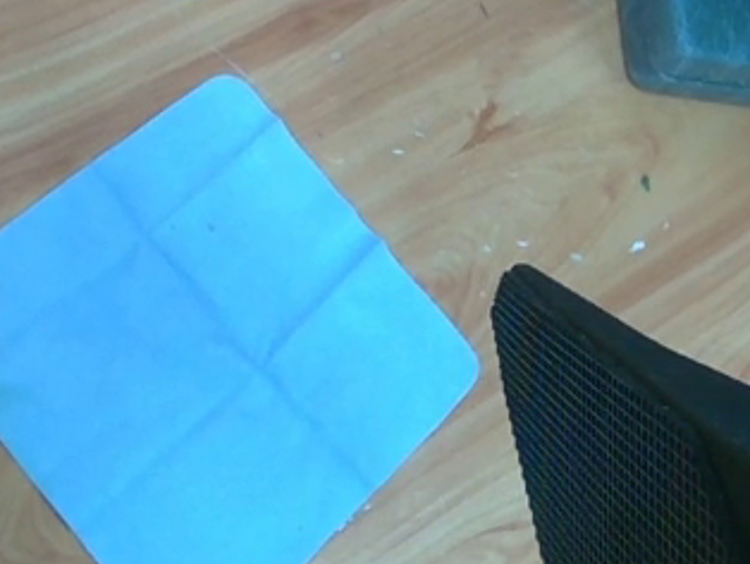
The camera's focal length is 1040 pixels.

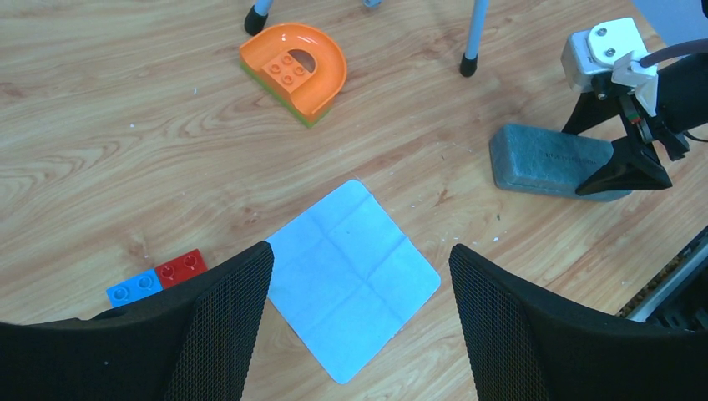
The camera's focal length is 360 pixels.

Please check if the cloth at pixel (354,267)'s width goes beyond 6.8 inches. no
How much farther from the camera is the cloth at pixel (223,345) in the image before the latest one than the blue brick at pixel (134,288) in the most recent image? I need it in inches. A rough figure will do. 3 inches
